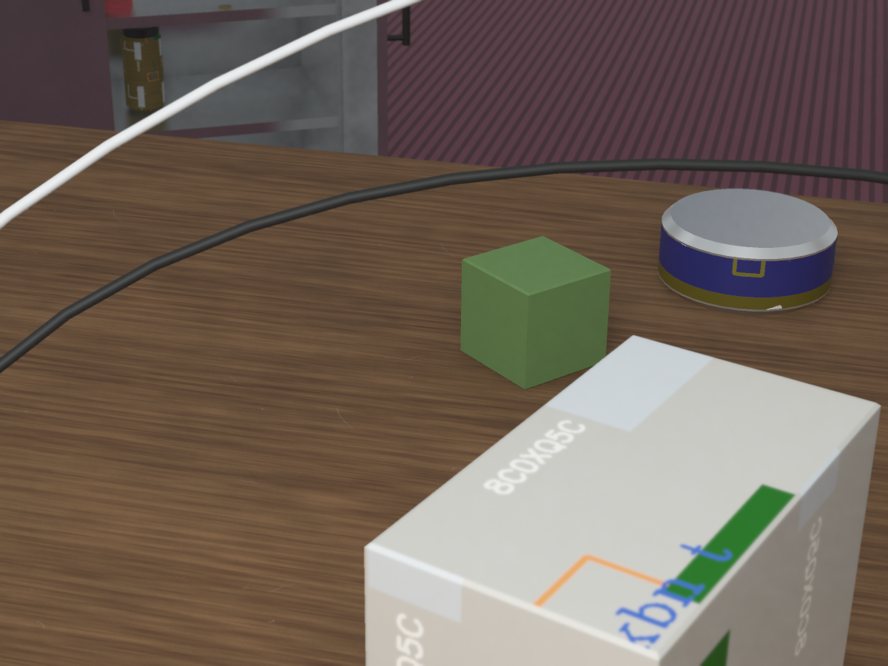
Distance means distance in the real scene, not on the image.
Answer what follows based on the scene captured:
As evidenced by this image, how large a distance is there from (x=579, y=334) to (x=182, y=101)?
0.297 meters

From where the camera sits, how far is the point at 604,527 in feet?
0.959

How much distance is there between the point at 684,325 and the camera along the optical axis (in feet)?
2.500

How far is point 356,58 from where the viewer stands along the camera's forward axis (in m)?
2.334

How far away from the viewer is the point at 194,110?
8.350ft

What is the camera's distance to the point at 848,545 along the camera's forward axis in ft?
1.125

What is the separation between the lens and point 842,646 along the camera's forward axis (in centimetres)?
36.1

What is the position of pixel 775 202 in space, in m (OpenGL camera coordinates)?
(0.166, 0.065, -0.809)

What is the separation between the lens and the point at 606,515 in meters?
0.296

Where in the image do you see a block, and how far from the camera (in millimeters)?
(534,311), 686 millimeters

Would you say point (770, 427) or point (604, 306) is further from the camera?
point (604, 306)

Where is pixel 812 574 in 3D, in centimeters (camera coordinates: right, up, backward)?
(7.4, -4.8, -32.5)

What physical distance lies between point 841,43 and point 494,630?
3.539m

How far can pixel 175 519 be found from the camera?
1.989ft

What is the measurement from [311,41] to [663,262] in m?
0.368

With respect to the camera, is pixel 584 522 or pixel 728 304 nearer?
pixel 584 522

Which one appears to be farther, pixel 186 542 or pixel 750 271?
pixel 750 271

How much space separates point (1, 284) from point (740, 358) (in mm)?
358
